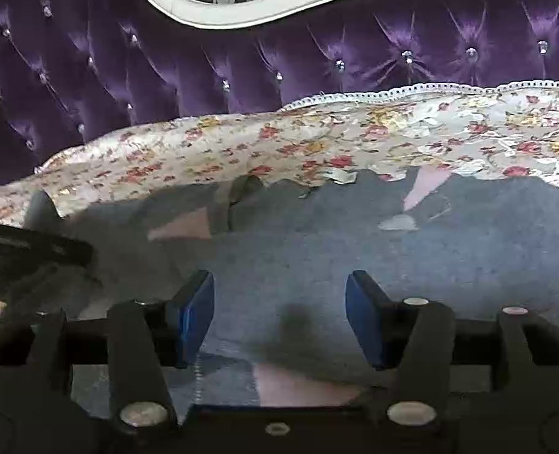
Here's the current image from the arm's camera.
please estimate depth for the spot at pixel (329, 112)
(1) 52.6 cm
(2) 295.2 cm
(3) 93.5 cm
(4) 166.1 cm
(1) 52.6 cm
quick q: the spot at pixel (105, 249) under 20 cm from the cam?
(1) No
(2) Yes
(1) No
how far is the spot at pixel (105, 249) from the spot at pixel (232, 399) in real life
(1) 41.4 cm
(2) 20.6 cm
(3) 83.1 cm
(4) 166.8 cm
(2) 20.6 cm
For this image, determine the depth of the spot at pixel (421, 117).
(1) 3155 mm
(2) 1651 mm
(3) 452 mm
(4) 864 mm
(3) 452 mm
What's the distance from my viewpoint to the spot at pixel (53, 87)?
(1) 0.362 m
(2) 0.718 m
(2) 0.718 m
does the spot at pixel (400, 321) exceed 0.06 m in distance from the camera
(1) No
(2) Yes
(2) Yes
